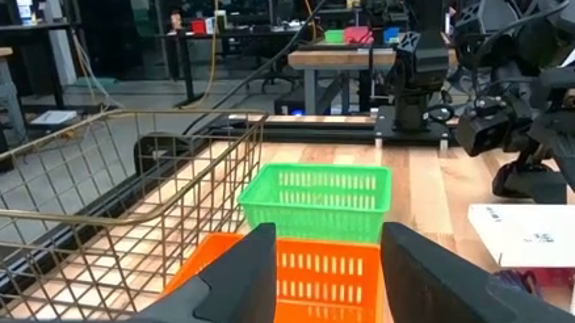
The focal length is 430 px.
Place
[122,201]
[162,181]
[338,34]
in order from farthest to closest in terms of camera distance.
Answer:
[338,34] > [162,181] > [122,201]

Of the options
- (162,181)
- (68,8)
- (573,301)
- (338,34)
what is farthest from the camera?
(68,8)

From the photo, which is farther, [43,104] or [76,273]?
[43,104]

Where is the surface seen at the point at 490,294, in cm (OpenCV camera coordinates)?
(3.2, 2.1, 6.7)

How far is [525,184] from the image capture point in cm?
46.5

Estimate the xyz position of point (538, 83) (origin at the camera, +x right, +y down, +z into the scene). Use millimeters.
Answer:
(238, -74, 397)

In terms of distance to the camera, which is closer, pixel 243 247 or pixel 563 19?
pixel 243 247

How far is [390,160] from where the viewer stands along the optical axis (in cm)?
67.4

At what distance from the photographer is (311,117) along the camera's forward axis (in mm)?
919

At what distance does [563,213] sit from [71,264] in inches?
19.15

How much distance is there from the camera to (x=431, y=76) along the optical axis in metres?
0.68

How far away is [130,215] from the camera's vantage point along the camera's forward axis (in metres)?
0.54

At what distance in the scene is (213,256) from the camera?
359 mm

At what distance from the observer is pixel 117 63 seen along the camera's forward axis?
4743 mm

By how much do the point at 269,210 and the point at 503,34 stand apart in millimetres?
345

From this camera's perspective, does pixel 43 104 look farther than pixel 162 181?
Yes

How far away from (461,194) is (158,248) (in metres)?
0.38

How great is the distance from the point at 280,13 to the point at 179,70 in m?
1.29

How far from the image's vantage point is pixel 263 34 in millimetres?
4205

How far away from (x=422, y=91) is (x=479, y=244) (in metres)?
0.34

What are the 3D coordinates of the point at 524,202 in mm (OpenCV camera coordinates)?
(286, 50, 505)

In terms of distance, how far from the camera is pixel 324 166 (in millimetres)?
484

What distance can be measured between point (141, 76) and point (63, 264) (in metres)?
4.69
